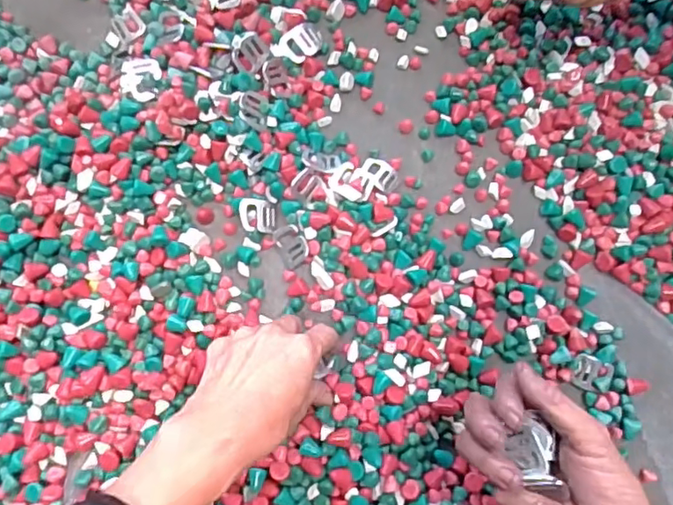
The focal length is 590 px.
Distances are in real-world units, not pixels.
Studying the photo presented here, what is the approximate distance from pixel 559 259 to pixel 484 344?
3.71 inches

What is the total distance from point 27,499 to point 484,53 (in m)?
0.493

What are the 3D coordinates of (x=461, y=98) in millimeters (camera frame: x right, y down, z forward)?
(104, -129, 496)

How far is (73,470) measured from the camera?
42.4 centimetres

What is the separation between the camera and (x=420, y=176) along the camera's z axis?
48.8 cm

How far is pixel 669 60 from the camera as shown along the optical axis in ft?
1.582

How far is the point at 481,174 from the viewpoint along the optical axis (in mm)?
487

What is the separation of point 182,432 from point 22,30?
1.271 feet

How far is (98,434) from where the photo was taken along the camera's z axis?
42.2 centimetres

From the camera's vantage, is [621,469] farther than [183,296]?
No

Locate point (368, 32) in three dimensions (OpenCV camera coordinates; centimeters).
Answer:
(2.8, -19.1, 51.7)

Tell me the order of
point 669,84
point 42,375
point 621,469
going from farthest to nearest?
point 669,84
point 42,375
point 621,469

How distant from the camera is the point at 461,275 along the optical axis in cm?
47.0

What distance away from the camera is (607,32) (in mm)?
510

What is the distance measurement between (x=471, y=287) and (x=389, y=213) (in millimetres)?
87

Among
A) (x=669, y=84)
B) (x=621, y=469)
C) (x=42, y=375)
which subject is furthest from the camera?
(x=669, y=84)

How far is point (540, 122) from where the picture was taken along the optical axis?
491 millimetres

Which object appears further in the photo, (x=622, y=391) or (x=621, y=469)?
(x=622, y=391)

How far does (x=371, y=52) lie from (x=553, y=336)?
278 millimetres

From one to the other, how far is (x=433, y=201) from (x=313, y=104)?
12.8 cm

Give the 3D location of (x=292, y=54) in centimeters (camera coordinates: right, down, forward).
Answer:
(-3.7, -16.7, 50.2)

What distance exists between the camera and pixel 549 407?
1.097ft

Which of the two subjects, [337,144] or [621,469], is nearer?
[621,469]
